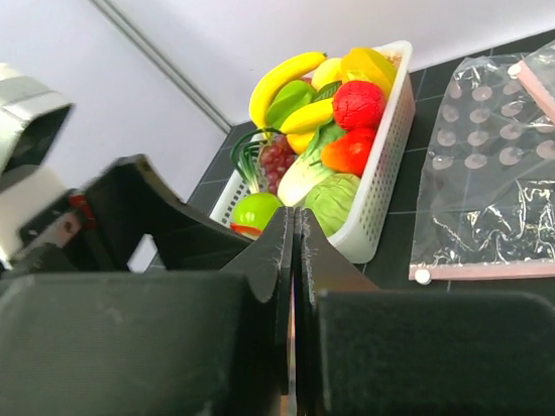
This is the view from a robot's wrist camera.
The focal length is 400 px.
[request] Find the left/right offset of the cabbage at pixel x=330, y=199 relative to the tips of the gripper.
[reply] 0.035 metres right, more or less.
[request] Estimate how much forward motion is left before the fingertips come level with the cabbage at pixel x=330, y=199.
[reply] Looks like 0.185 metres.
